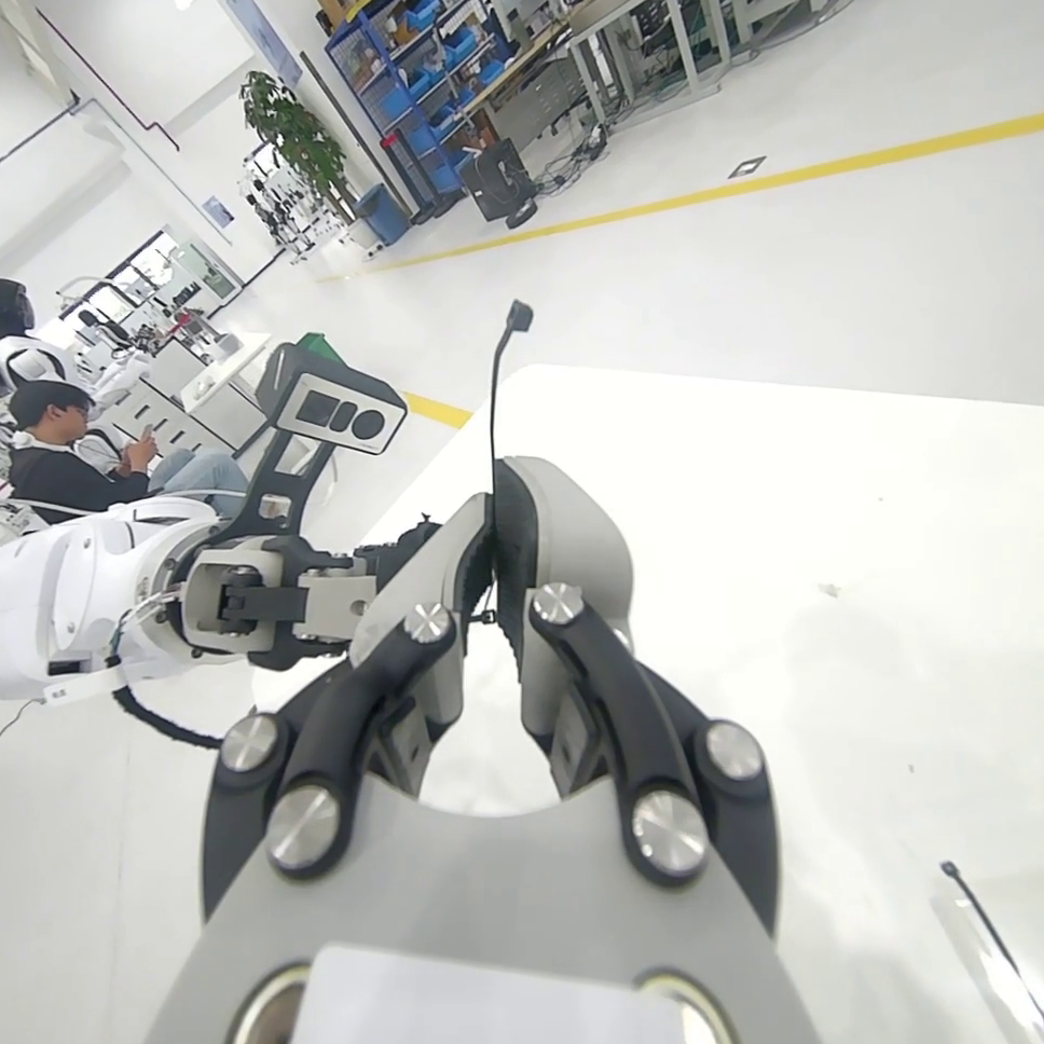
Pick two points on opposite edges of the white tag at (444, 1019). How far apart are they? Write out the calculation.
True size ≈ 3.6 cm
Edges: (298, 1019), (682, 1019)
Size in the image = 682 − 298 = 384 px
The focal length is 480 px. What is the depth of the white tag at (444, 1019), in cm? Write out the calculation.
Depth = focal length × true size ÷ size in the image = 480 × 3.6 ÷ 384 = 4.5 cm
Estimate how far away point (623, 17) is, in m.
3.201
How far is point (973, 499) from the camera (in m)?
0.310
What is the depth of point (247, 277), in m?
5.500
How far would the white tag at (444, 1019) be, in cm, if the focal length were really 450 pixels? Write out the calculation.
Depth = focal length × true size ÷ size in the image = 450 × 3.6 ÷ 384 = 4.2 cm
